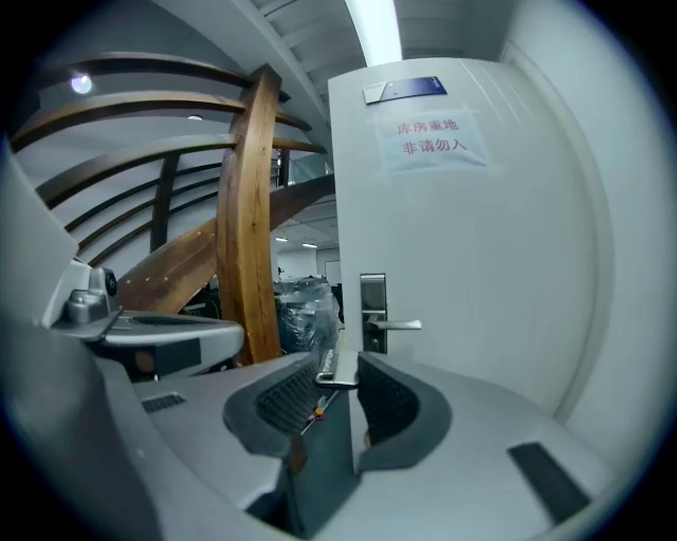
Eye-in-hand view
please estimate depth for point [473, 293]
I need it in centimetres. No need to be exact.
33 cm
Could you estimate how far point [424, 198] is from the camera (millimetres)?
362 mm
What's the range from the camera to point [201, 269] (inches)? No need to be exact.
18 in
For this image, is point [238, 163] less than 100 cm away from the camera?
yes
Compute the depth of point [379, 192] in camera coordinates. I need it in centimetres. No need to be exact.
41 cm
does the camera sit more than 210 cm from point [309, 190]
no
